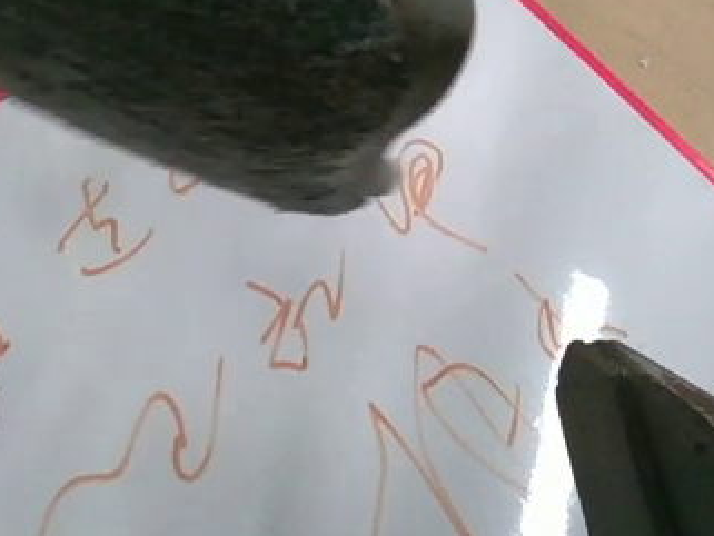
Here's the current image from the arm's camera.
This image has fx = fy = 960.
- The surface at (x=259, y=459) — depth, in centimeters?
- Close to 31.4 cm.
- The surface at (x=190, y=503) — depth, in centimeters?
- Close to 30.4 cm.
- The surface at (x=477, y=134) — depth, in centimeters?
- Close to 38.1 cm.
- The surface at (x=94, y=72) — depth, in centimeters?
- Close to 8.2 cm.
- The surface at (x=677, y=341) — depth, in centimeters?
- Close to 36.8 cm.
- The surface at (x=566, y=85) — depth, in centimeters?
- Close to 40.2 cm.
